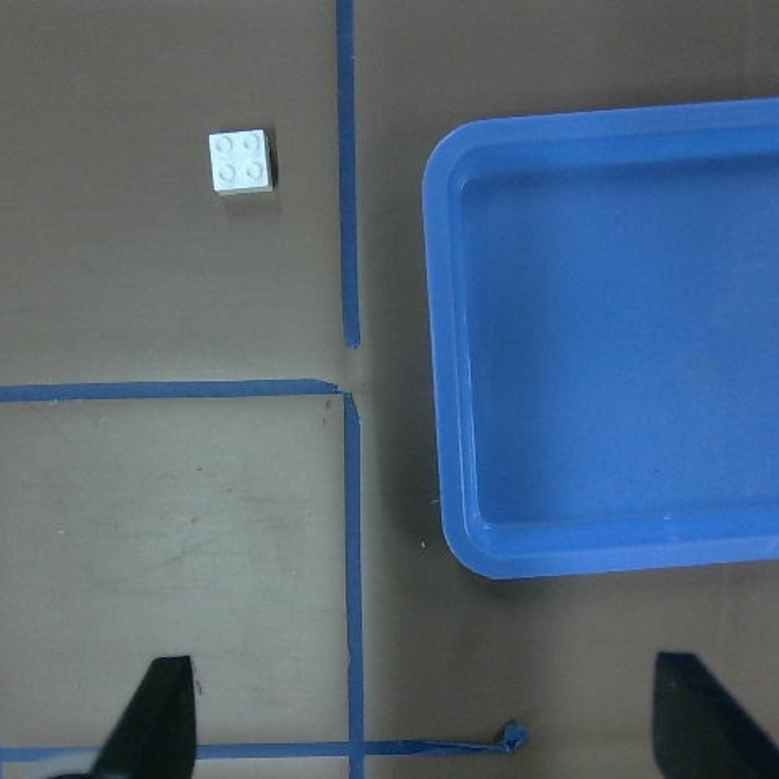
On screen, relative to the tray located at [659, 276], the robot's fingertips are lower.
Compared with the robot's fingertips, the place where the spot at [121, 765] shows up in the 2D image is lower.
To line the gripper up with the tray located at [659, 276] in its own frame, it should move 163 millimetres to the right and 94 millimetres up.
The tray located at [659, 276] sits 367 millimetres from the gripper's fingertips.
